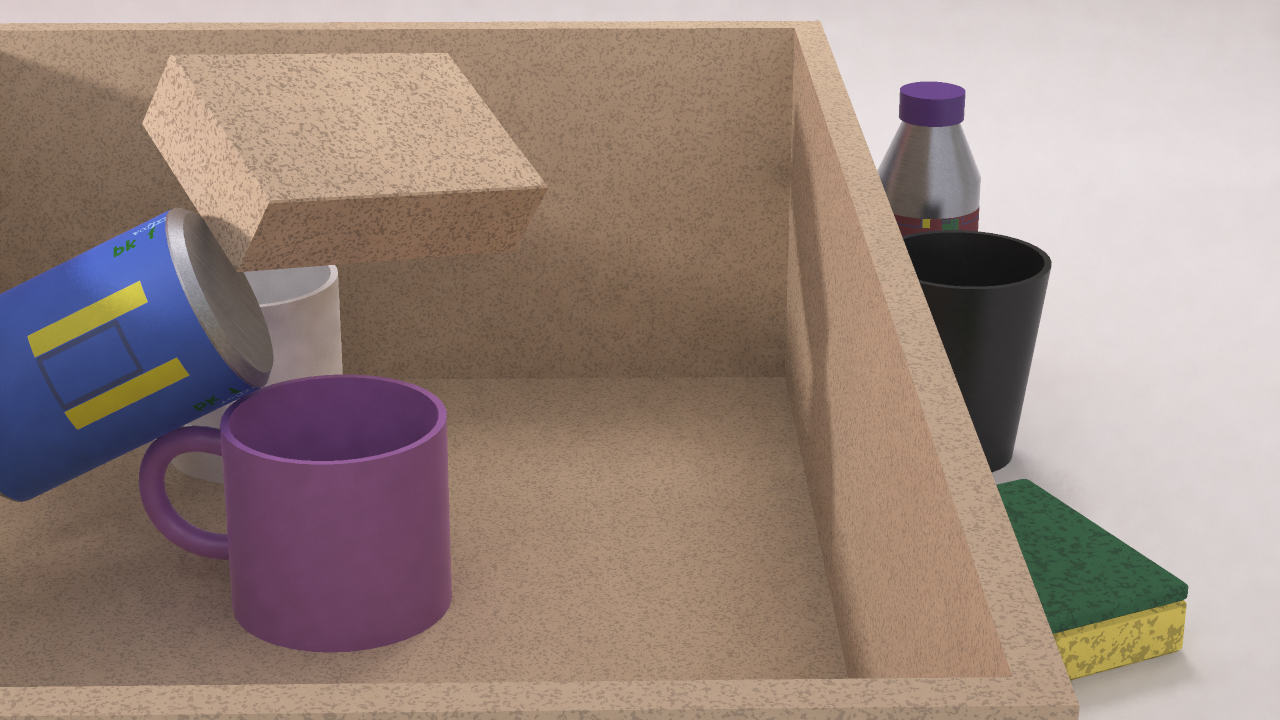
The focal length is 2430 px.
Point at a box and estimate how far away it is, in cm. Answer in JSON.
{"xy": [341, 158], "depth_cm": 92.3}
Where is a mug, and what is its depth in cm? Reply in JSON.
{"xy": [324, 519], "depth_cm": 87.2}
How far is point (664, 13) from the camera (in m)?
1.787
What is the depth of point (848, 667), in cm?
87.4
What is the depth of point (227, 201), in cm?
90.4
